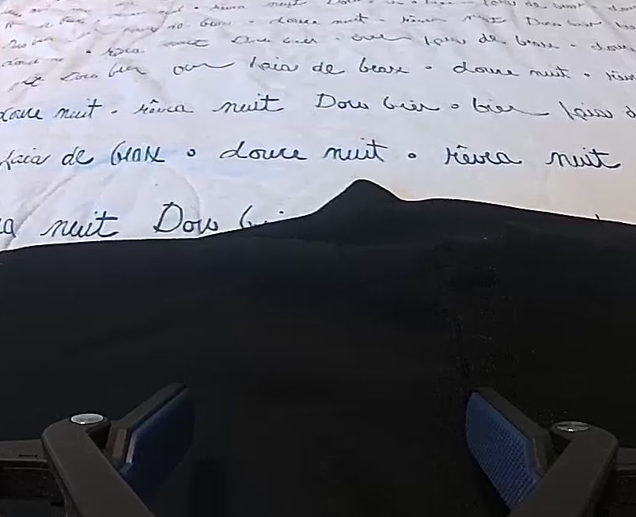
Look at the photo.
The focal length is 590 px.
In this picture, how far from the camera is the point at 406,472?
Somewhere near 161 mm.
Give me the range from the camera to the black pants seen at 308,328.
I'd estimate 211 mm.
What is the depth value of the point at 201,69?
It's about 445 mm away.
